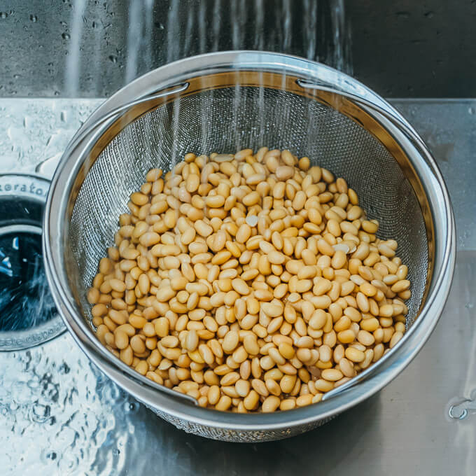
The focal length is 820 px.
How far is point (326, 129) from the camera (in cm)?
48.4
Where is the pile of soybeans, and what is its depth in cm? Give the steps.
Location: (250, 281)
Opposite edges: (99, 273), (409, 292)
Apparent size = sqrt((409 - 99)**2 + (292 - 273)**2) = 311 px
True size ~ 17.1 cm
Distance = focal length * true size / apparent size = 820 * 17.1 / 311 = 45.1 cm
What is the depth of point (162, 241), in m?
0.473
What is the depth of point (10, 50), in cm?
51.8
